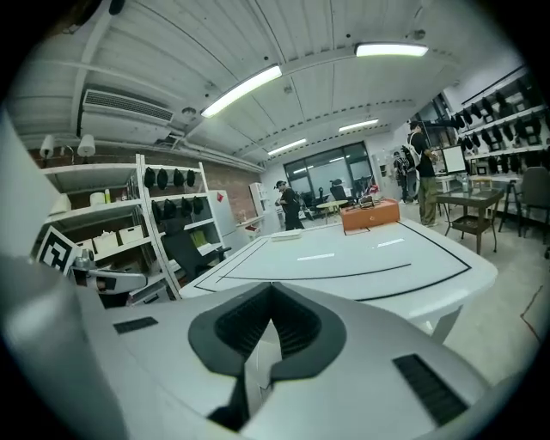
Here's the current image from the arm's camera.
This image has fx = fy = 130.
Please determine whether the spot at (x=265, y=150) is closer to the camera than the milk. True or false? not found
What distance is the spot at (x=320, y=283) from the camera at? about 263mm
Find an orange box and give the pixel. (x=369, y=215)
